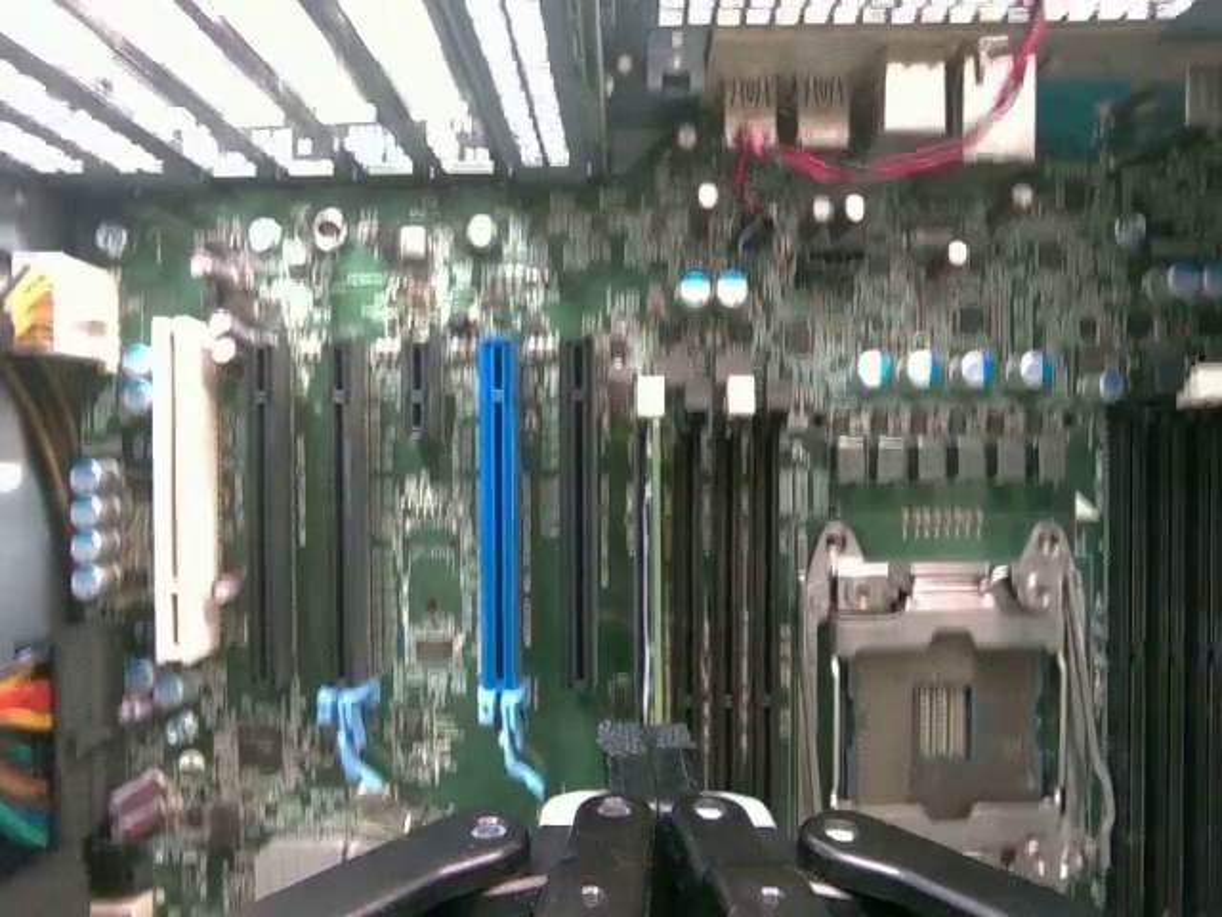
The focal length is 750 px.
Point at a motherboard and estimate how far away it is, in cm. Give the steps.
Position in the image: (711, 447)
Opposite edges: (78, 526), (1107, 509)
Size in pixels = sqrt((1107 - 78)^2 + (526 - 509)^2) = 1029 px
Actual size: about 26.9 cm
Distance from the camera = focal length * actual size / size in pixels = 750 * 26.9 / 1029 = 19.6 cm
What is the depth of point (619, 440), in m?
0.197
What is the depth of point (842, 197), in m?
0.191
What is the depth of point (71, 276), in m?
0.182
